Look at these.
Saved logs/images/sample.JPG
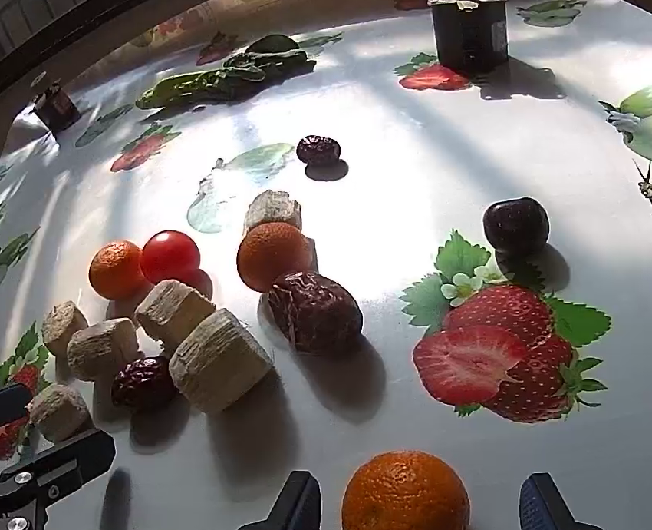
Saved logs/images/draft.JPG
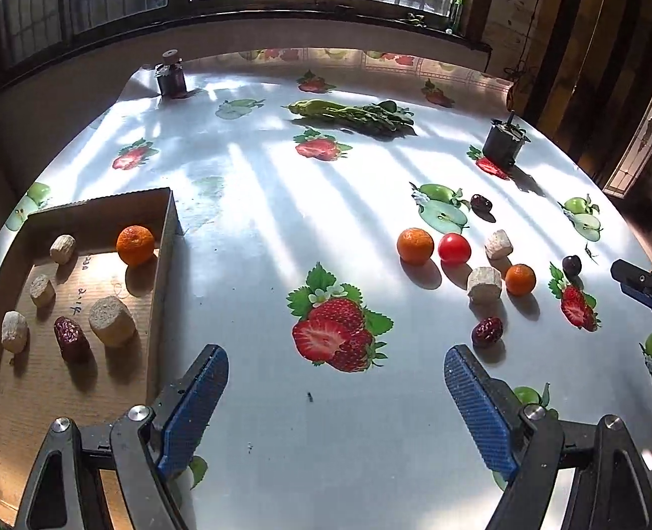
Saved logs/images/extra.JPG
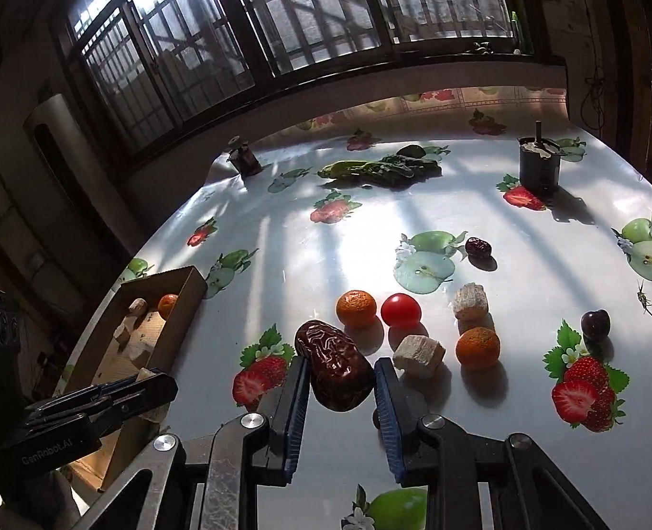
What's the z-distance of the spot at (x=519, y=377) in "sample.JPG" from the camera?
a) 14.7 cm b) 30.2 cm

a

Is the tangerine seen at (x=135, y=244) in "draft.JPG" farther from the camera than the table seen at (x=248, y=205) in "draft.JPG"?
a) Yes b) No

b

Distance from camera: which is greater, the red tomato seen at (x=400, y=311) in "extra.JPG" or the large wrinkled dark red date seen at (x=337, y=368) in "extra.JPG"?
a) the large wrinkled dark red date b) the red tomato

b

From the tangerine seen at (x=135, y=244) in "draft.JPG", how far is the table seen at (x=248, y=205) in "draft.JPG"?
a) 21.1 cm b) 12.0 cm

b

